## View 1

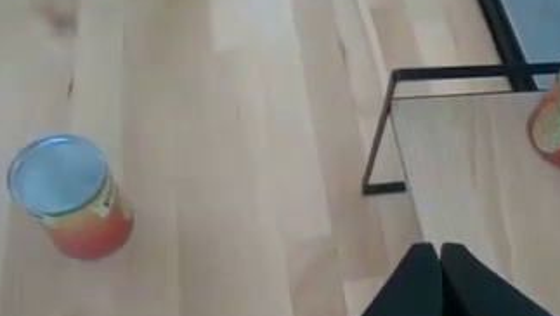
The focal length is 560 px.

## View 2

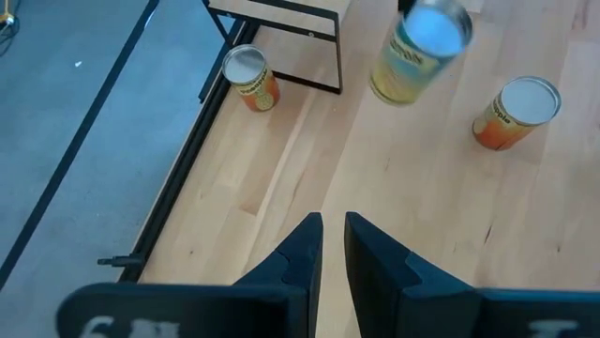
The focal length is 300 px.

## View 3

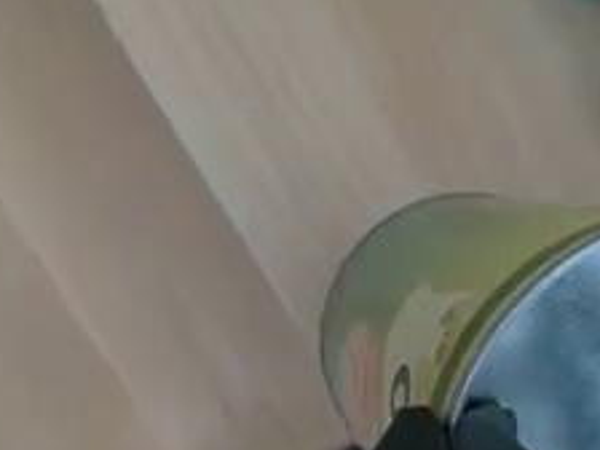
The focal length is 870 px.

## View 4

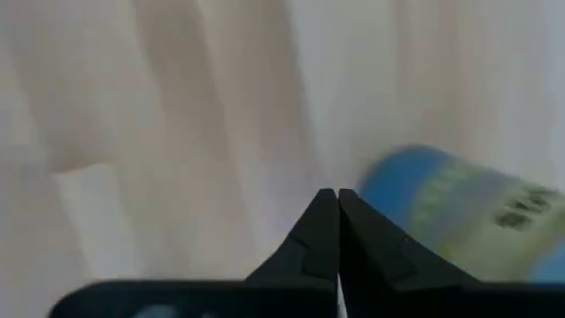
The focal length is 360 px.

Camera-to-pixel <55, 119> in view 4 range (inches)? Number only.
11.0

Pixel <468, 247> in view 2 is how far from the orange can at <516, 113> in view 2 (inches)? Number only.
7.5

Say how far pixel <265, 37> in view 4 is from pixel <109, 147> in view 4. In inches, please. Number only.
6.1

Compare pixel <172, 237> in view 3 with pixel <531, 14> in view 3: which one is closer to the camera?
pixel <531, 14> in view 3

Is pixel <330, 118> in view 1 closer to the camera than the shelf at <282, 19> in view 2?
No.

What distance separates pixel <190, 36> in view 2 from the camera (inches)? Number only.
66.6

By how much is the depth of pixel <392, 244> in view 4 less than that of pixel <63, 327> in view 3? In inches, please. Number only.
10.9

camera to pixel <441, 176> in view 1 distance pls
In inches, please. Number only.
15.8

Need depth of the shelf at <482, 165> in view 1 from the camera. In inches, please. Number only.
16.1

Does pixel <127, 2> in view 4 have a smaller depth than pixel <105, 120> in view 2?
Yes.

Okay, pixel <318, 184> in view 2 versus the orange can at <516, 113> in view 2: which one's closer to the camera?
orange can at <516, 113> in view 2

